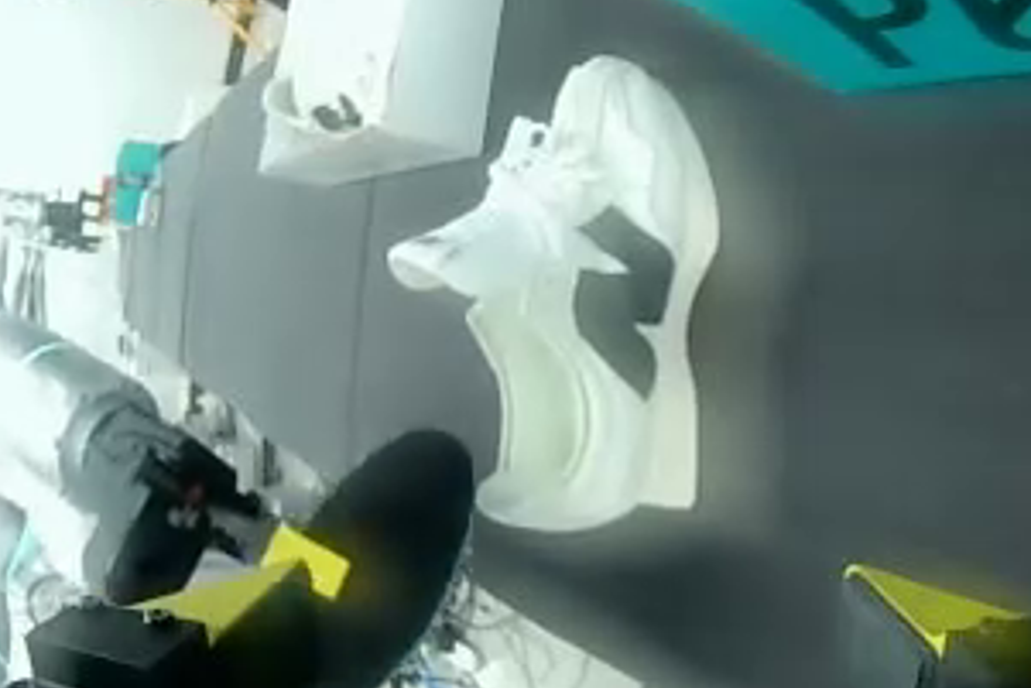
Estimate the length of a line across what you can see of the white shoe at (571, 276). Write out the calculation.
Physical size ~ 23.7 cm
Opposite edges: (515, 125), (656, 504)
Size in pixels = sqrt((656 - 515)**2 + (504 - 125)**2) = 404 px
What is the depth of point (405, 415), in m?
0.698
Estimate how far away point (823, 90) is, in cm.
36.7
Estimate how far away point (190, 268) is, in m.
1.671
